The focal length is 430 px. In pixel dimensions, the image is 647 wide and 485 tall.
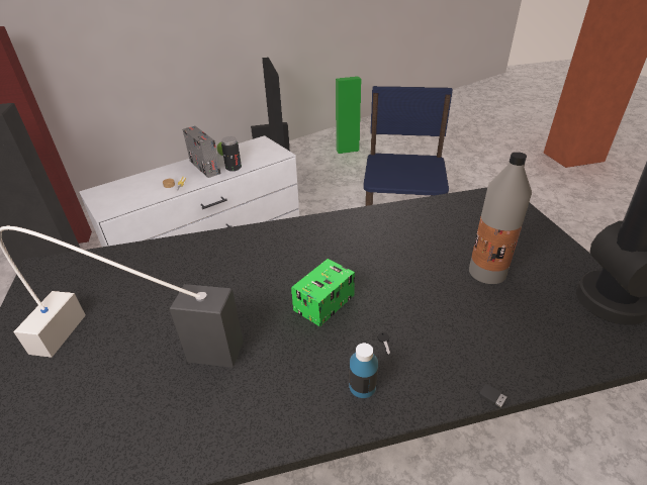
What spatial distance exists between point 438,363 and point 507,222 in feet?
1.09

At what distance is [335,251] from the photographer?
114.3 cm

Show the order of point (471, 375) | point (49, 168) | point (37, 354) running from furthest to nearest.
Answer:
point (49, 168), point (37, 354), point (471, 375)

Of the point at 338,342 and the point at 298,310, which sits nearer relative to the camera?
the point at 338,342

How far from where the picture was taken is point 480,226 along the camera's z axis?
978 millimetres

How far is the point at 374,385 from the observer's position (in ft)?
2.58

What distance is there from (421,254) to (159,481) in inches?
29.85

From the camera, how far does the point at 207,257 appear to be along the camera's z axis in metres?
1.14

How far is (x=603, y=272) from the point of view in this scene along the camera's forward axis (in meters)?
0.93

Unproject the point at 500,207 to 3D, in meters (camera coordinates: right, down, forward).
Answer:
(0.371, -0.073, 0.908)

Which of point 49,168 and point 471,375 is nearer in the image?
point 471,375

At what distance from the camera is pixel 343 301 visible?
3.200 ft

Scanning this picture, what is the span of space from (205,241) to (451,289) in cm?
65.5

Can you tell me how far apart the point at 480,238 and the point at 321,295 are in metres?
0.39

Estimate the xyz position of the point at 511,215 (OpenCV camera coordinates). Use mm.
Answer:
(393, -56, 911)

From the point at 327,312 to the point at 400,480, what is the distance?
3.098 feet

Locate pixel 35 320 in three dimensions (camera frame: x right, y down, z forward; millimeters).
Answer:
(-576, 157, 870)

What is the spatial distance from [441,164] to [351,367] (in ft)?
6.24

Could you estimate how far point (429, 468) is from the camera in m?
1.56

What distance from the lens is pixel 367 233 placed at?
3.941ft

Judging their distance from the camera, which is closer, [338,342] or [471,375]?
[471,375]

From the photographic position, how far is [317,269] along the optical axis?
975 millimetres

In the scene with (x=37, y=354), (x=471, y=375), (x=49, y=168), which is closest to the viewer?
(x=471, y=375)
